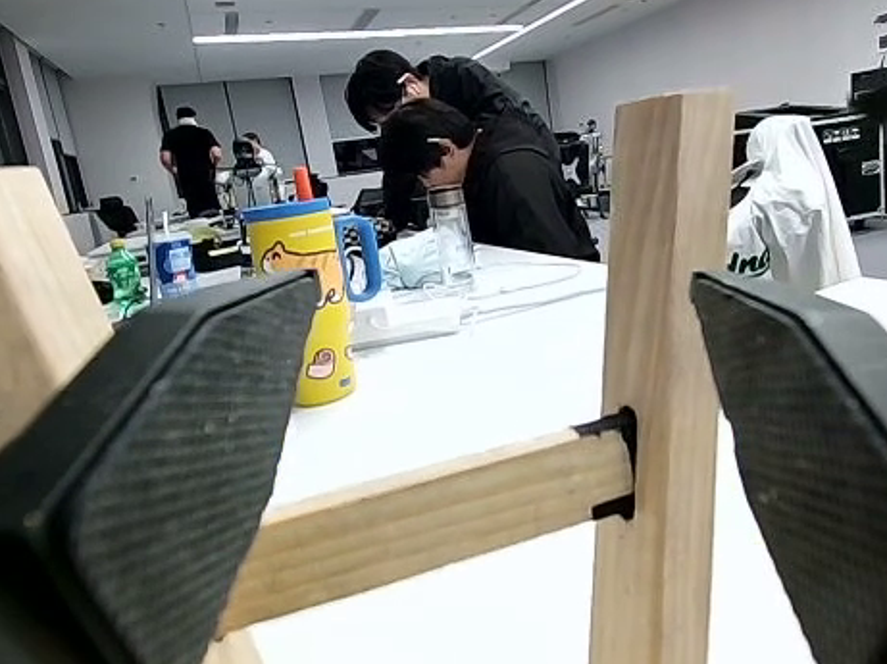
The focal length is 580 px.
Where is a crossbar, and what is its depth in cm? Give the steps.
Location: (430, 514)
Edge pixels: (412, 475), (439, 567)
Size in the image = √((439 - 412)² + (567 - 475)²) = 96 px
Real size ≈ 2.4 cm
Depth = focal length × real size / size in the image = 580 × 2.4 / 96 = 14.5 cm
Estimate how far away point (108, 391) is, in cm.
5.8
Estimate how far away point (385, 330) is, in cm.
75.5
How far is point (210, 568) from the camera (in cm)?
6.7
